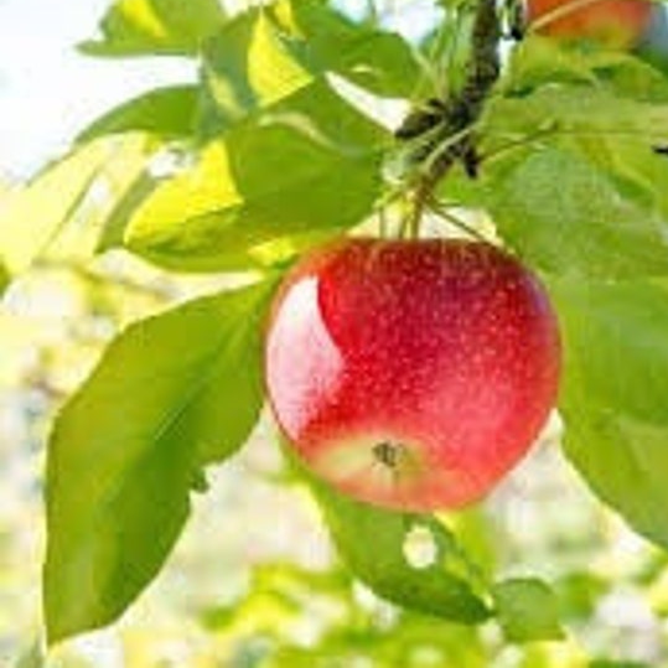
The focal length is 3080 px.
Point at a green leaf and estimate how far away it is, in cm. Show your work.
Pixel: (144, 450)
Opposite edges: (47, 631), (233, 291)
Size in pixels = √((233 - 47)² + (631 - 291)²) = 388 px
Physical size ≈ 11.5 cm
Distance = focal length × physical size / size in pixels = 3080 × 11.5 / 388 = 91.3 cm
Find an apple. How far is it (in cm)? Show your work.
Pixel: (412, 367)
Opposite edges: (265, 357), (558, 379)
Size in pixels = √((558 - 265)² + (379 - 357)²) = 294 px
Physical size ≈ 8.0 cm
Distance = focal length × physical size / size in pixels = 3080 × 8.0 / 294 = 83.8 cm
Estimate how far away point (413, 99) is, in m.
0.858
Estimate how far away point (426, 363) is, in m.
0.838
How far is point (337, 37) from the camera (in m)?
0.844
